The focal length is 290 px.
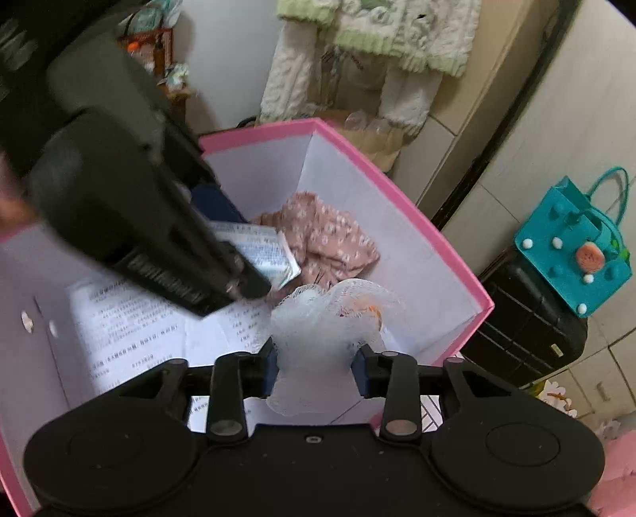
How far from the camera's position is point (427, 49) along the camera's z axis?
24.14 inches

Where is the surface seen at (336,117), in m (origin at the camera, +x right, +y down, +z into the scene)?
(0.084, -0.556, 0.936)

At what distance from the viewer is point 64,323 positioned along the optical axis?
0.188 m

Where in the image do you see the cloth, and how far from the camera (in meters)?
(329,242), 0.213 meters

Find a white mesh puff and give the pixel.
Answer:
[322,330]

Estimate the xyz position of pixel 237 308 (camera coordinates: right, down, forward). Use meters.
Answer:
(-0.063, 0.027, 0.244)

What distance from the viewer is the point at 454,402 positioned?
66 millimetres

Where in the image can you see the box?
[397,191]

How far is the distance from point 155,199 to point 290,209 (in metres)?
0.143

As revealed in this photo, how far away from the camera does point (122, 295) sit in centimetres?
21.9

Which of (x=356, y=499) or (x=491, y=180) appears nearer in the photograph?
(x=356, y=499)

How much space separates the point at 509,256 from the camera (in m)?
0.627

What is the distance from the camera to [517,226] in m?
0.729

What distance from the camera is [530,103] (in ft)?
1.731

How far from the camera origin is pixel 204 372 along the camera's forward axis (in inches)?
3.55

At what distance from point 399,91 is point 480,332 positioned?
31.86 inches

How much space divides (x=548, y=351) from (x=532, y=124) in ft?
1.978

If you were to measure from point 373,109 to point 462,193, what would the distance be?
50.1 cm

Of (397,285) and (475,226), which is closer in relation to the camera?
(397,285)

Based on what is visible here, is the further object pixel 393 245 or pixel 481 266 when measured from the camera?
pixel 481 266
